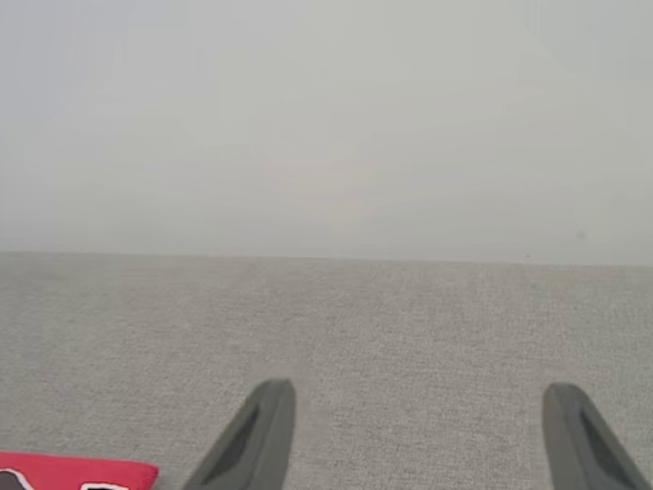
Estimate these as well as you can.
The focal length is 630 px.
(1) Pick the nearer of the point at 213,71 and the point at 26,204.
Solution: It's the point at 213,71.
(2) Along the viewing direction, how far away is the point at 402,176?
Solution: 24.7 in from the camera.
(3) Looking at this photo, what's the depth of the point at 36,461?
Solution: Looks like 10.7 in.
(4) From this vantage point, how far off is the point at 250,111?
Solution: Around 25.0 in.
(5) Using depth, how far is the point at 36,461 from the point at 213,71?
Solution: I get 17.2 in.
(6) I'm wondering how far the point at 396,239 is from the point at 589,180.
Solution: My estimate is 8.0 in.
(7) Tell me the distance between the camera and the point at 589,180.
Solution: 23.0 in or so.
